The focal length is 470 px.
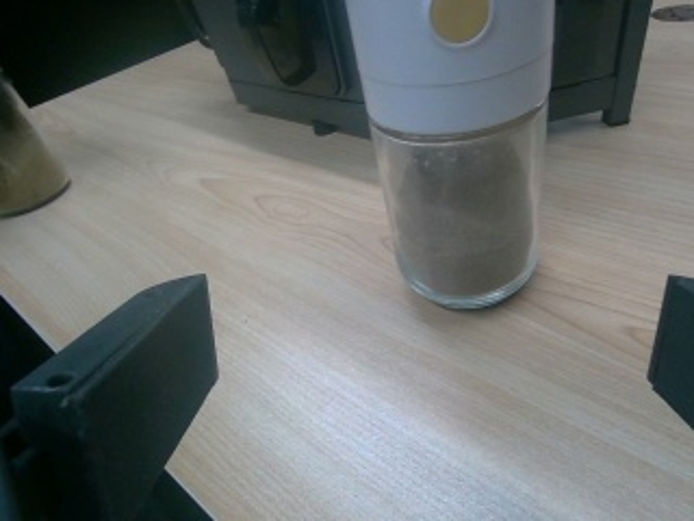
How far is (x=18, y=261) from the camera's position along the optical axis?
306 mm

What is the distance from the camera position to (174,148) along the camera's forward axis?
391 millimetres

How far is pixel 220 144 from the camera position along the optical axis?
0.381 meters

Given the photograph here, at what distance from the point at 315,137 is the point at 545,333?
9.33 inches

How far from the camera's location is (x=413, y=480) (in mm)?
148

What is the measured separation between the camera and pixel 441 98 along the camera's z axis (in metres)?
0.133

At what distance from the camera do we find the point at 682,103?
28.6 cm

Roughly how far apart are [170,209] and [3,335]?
111 millimetres

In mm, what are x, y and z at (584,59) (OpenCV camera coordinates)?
(134, -113, 254)

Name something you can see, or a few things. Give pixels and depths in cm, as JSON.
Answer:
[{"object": "white-capped shaker", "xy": [458, 153], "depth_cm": 14.4}]

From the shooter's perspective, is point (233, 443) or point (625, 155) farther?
point (625, 155)

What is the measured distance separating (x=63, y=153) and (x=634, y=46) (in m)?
0.447

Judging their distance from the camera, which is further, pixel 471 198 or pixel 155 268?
pixel 155 268

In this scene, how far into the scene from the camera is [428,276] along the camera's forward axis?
187 mm

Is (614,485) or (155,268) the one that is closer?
(614,485)

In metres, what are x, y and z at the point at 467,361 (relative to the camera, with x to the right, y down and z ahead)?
(0.046, 0.039, 0.177)

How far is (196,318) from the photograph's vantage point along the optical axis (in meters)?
0.091

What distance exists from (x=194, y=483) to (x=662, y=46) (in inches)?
17.32
